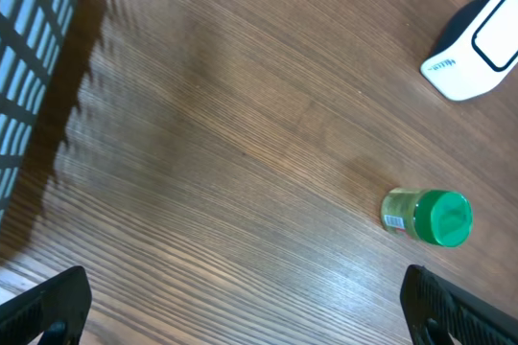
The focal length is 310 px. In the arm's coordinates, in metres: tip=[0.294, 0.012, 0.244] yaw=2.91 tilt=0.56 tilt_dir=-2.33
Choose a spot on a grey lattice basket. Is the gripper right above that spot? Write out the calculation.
Grey lattice basket: at (2, 34)
Spot straight below the gripper: (175, 207)
Offset right in the picture: about -0.104 m
Offset up in the picture: about 0.107 m
Picture right, in the arm's axes = (cos(yaw), sin(yaw)) = (cos(2.91), sin(2.91)) = (-0.973, 0.230)
Picture up, in the arm's axes = (-sin(yaw), cos(yaw)) = (-0.230, -0.973)
Move = offset right * picture right + offset up * picture up = -0.104 * (-0.973, 0.230) + 0.107 * (-0.230, -0.973) = (0.077, -0.128) m
New position = tip + move = (0.294, 0.012) + (0.077, -0.128) = (0.371, -0.116) m
Distance to move = sqrt(0.077^2 + (-0.128)^2) = 0.149 m
Lined up (within 0.02 m)? 0.149 >= 0.02, so no
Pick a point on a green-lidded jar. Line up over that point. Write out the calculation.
Green-lidded jar: at (426, 215)
Spot straight below the gripper: (175, 207)
Offset right in the picture: about 0.272 m
Offset up in the picture: about -0.006 m
Picture right, in the arm's axes = (cos(yaw), sin(yaw)) = (cos(2.91), sin(2.91)) = (-0.973, 0.230)
Picture up, in the arm's axes = (-sin(yaw), cos(yaw)) = (-0.230, -0.973)
Move = offset right * picture right + offset up * picture up = 0.272 * (-0.973, 0.230) + (-0.006) * (-0.230, -0.973) = (-0.263, 0.068) m
New position = tip + move = (0.294, 0.012) + (-0.263, 0.068) = (0.031, 0.080) m
Distance to move = sqrt((-0.263)^2 + 0.068^2) = 0.272 m
Lined up to begin with (within 0.02 m)? 0.272 >= 0.02, so no
